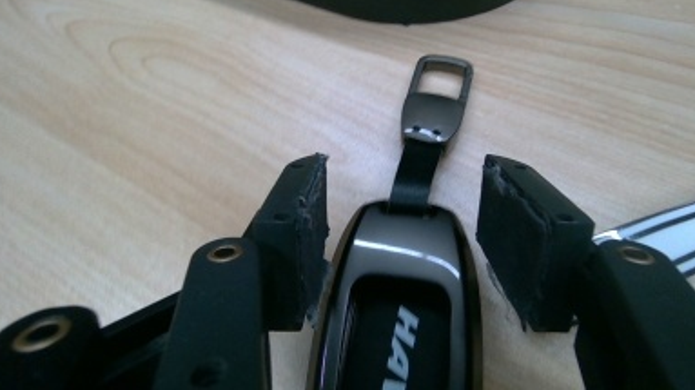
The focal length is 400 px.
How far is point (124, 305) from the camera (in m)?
0.118
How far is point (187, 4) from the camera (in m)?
0.183
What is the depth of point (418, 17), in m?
0.161
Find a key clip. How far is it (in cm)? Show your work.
Position in the image: (432, 113)
Edges: (409, 92), (463, 107)
Apparent size = sqrt((463 - 409)^2 + (107 - 92)^2) = 56 px
Real size: about 1.8 cm
Depth = focal length * real size / apparent size = 400 * 1.8 / 56 = 12.9 cm
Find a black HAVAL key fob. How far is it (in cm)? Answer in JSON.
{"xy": [396, 340], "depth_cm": 8.2}
